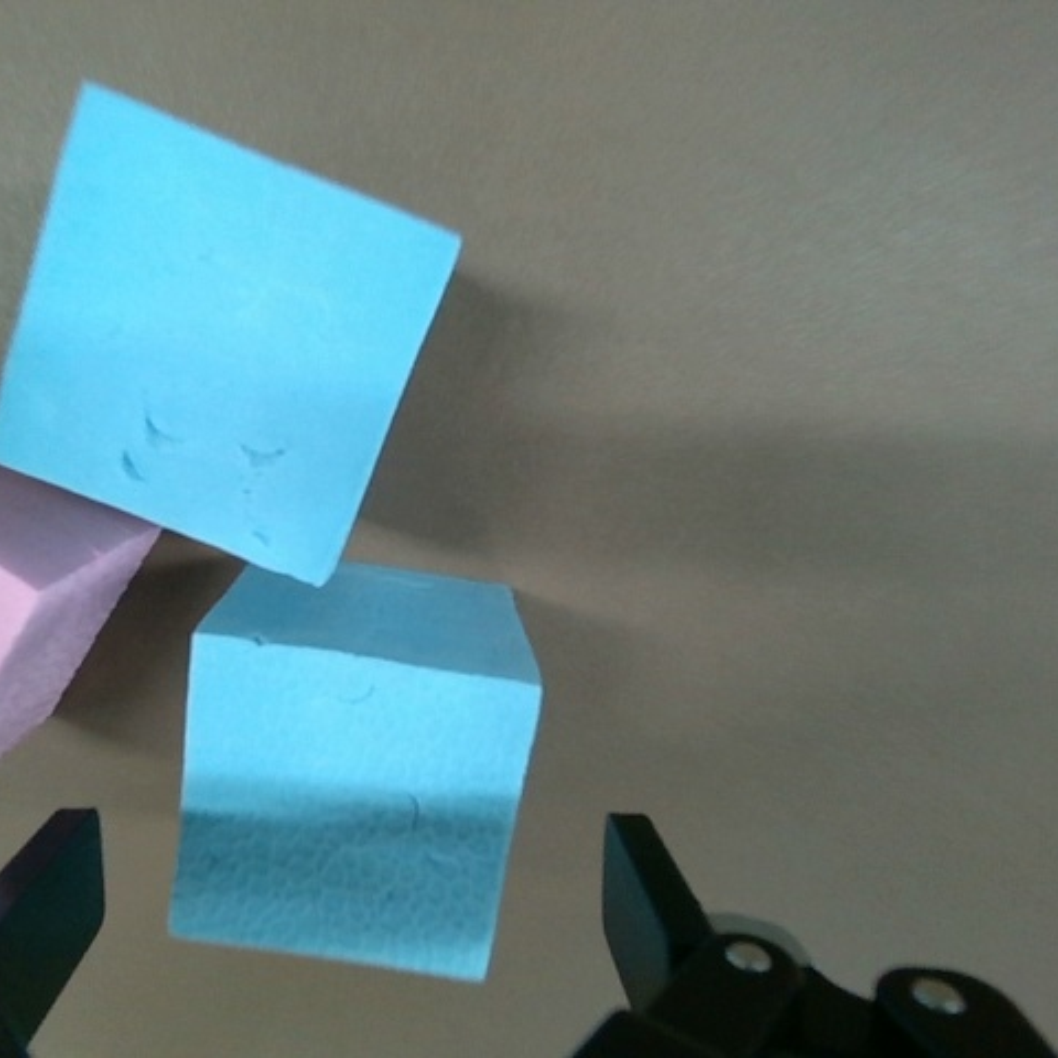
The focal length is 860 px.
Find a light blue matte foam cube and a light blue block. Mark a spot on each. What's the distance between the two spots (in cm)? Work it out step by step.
Light blue matte foam cube: pixel (362, 710), depth ≈ 13.9 cm
Light blue block: pixel (225, 320), depth ≈ 13.1 cm
Offset in the image plane ≈ 6.5 cm
Depth offset = 13.9 - 13.1 = 0.8 cm
Total distance = √(offset in the image plane² + depth offset²) = √(6.5² + 0.8²) = 6.5 cm
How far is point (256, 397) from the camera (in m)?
0.134
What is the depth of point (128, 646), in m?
0.206
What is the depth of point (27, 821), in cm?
21.8
